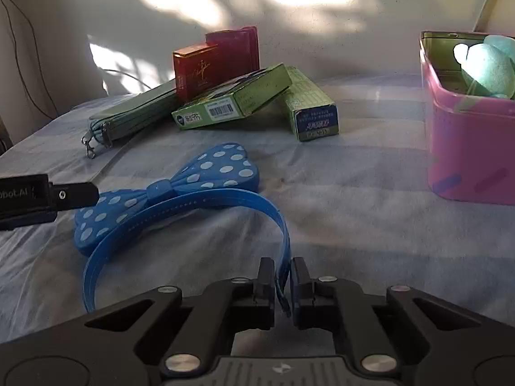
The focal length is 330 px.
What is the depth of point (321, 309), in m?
0.090
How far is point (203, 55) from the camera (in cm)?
36.7
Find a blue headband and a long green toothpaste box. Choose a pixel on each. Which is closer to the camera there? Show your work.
Blue headband: at (213, 179), depth ≈ 22.4 cm
Long green toothpaste box: at (238, 98), depth ≈ 29.0 cm
Compare the depths: 22.4 < 29.0
Closer to the camera: blue headband
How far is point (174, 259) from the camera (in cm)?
17.8
